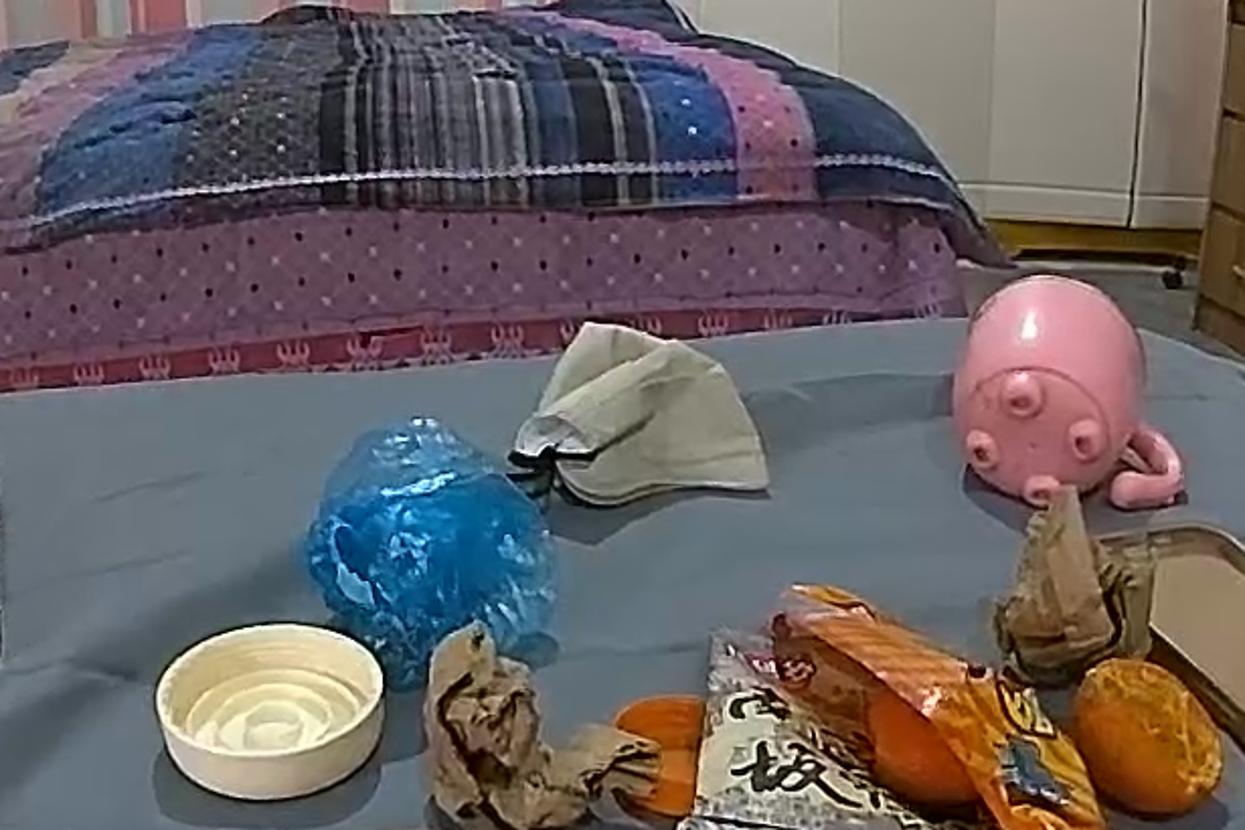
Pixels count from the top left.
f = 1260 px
Query: Seen from the camera, is the motion left or right when the hand shifts sideways from where the white lid is to where the orange snack wrapper is?
Result: right
Query: In a depth map coloured red for near and blue for far, would the grey mask be bluer than the orange snack wrapper?
Result: yes
Query: Would the white lid have to move leftward in the image to sit directly above or below the orange snack wrapper?
Result: no
Query: If a function returns true when its first argument is nearer the camera, does `check(the printed packet at column 839, row 826, the grey mask)` return true?
Result: yes
Query: Which vertical rule-of-thirds line is the blue plastic bag at column 428, row 543 farther from: left or right?
Result: right
